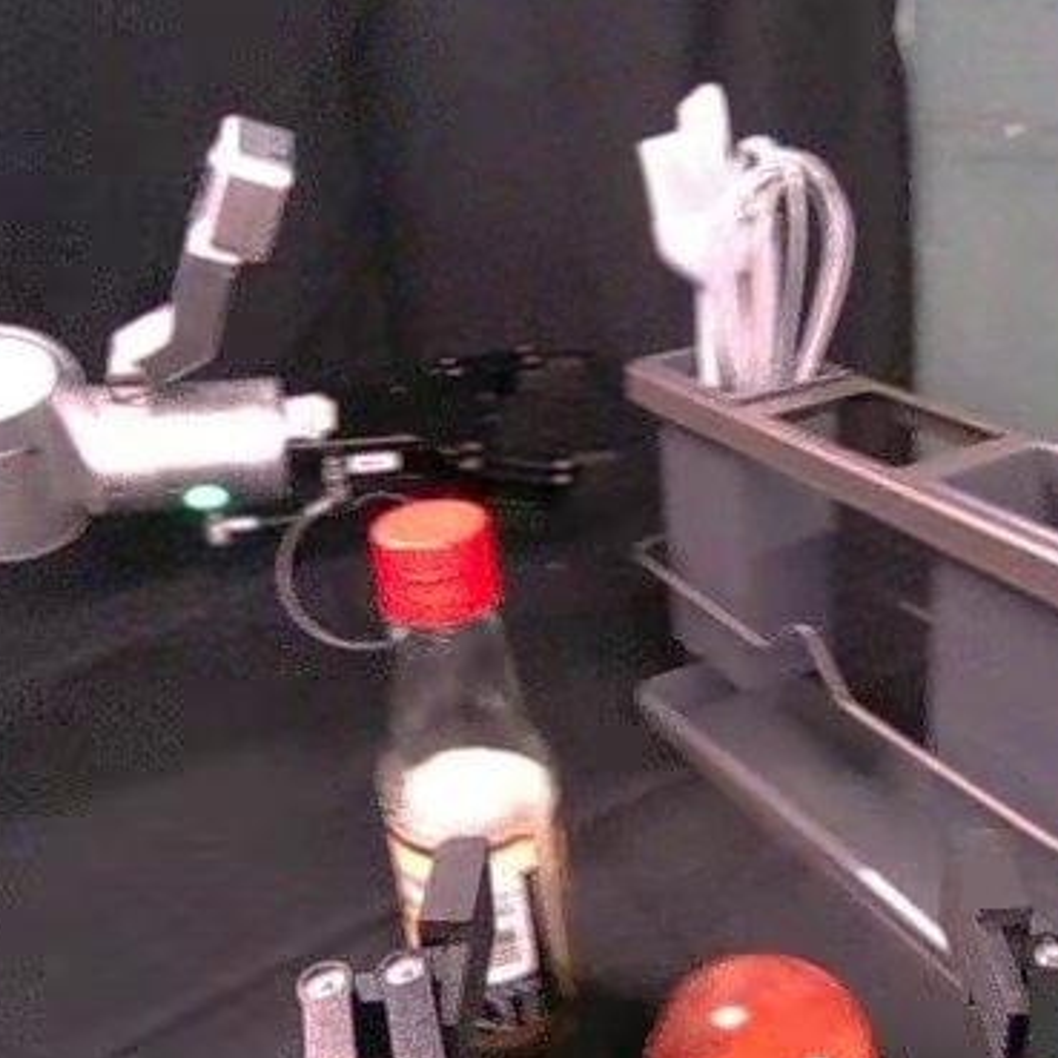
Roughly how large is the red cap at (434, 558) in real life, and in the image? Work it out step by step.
Actual span: about 3.4 cm
Edges: (426, 500), (445, 627)
Span in pixels = sqrt((445 - 426)^2 + (627 - 500)^2) = 128 px
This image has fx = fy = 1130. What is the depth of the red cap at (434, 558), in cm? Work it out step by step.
Distance = focal length * actual span / span in pixels = 1130 * 3.4 / 128 = 30.0 cm
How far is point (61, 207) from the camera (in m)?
0.828
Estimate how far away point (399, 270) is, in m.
0.970
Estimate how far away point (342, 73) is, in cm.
88.7
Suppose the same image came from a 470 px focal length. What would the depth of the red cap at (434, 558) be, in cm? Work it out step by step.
Distance = focal length * actual span / span in pixels = 470 * 3.4 / 128 = 12.5 cm
